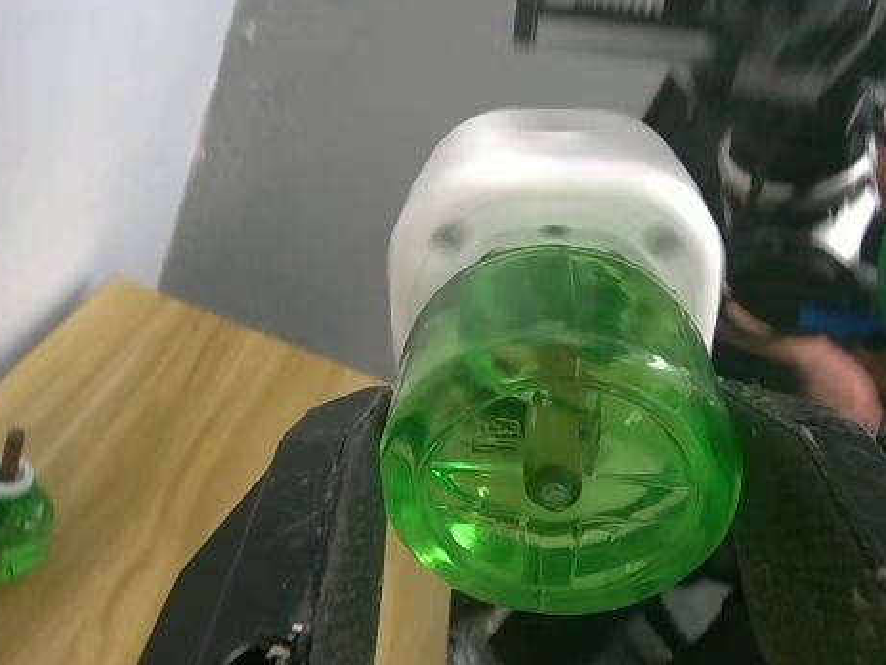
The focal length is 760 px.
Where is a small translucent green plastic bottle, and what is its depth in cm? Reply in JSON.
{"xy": [560, 459], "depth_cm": 8.7}
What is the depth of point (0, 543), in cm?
32.9
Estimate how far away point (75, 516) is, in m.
0.379
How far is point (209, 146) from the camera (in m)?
0.697
